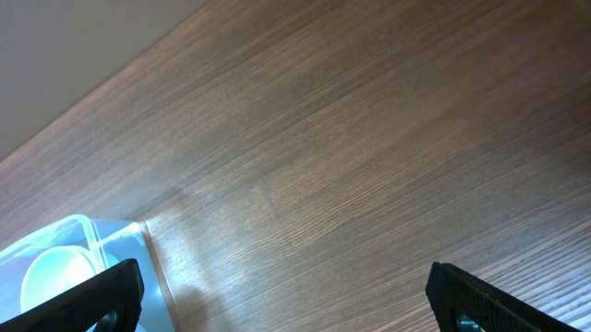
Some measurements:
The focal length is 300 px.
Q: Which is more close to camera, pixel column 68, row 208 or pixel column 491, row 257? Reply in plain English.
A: Pixel column 491, row 257, it seems.
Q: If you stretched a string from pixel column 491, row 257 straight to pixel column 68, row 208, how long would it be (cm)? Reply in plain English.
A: My estimate is 58.4 centimeters.
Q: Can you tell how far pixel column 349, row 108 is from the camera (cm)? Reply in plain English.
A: Maybe 38.5 centimeters.
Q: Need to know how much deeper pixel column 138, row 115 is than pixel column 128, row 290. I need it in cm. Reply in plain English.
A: Something like 37.3 centimeters.
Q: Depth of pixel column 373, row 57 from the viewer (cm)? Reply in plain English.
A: That's 38.8 centimeters.
